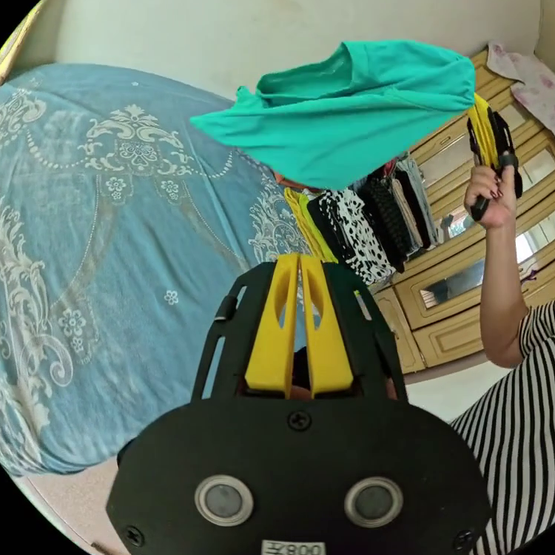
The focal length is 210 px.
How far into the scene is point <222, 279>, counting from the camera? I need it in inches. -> Depth: 16.5 inches.
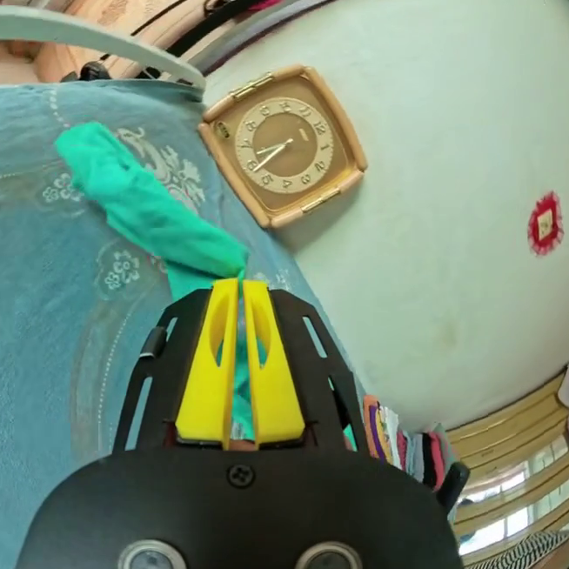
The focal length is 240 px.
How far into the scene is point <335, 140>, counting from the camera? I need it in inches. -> Depth: 28.9 inches.
